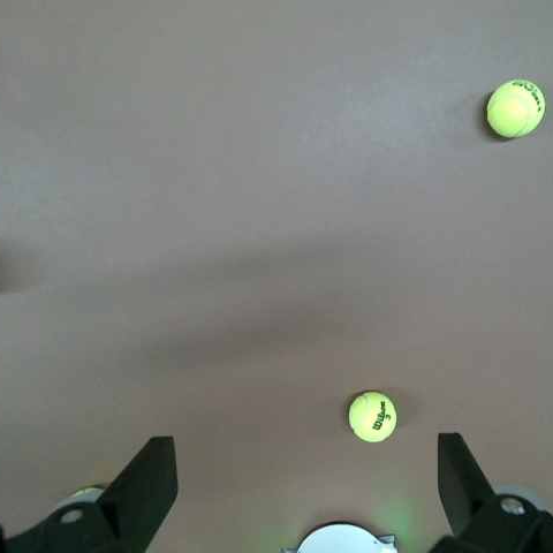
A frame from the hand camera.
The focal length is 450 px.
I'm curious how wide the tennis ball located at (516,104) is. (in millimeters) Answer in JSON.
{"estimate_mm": 65}

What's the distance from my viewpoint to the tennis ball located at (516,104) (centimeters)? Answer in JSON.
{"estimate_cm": 52.5}

